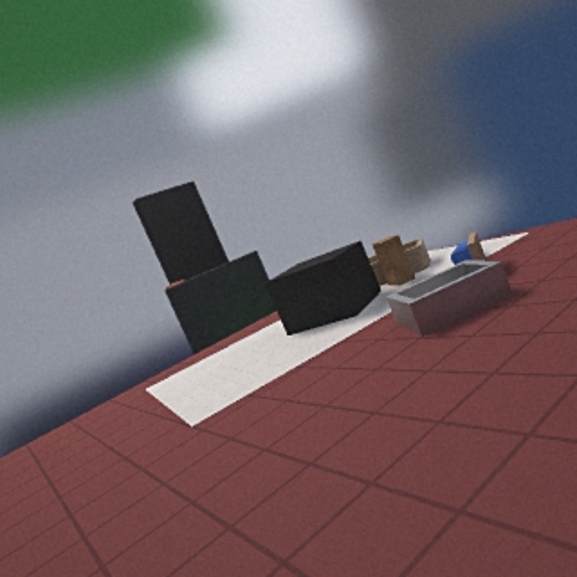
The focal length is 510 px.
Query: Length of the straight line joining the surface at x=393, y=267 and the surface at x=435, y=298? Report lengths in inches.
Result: 8.5 inches
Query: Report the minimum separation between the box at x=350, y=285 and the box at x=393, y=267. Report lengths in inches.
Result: 0.6 inches
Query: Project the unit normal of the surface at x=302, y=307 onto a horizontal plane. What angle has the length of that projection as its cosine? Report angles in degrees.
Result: 0 deg
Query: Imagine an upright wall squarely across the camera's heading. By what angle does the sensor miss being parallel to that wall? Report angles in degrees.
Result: 7 deg
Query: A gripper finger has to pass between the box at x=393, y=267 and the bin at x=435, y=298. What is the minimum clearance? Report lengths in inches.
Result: 5.9 inches
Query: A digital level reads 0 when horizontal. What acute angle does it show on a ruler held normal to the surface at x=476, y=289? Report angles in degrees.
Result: 0 deg
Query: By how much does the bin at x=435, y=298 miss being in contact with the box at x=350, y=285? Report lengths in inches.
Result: 3.9 inches
